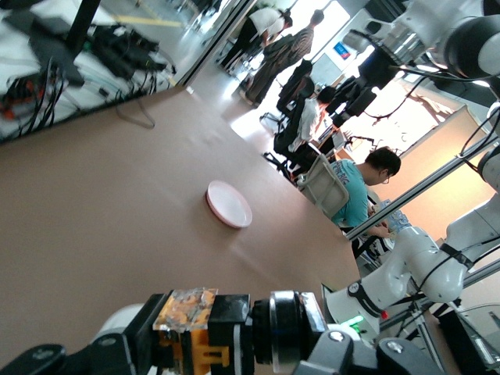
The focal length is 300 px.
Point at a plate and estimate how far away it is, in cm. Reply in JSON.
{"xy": [226, 201], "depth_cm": 101.7}
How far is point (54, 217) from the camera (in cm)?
56.2
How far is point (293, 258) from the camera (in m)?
1.101
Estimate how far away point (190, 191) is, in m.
0.927
